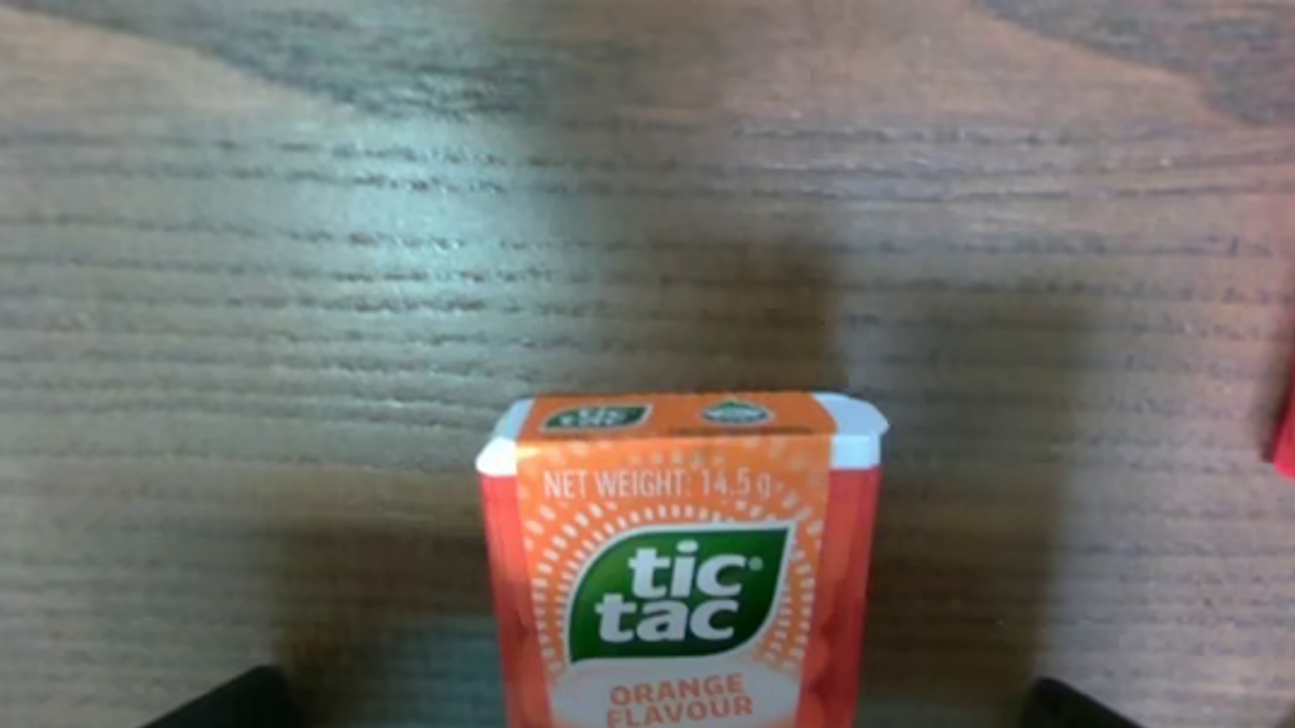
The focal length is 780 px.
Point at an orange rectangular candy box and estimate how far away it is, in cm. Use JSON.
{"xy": [681, 505], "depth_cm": 7.2}
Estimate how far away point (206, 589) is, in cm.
9.2
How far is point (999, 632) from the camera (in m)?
0.094
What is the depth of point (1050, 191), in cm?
7.8
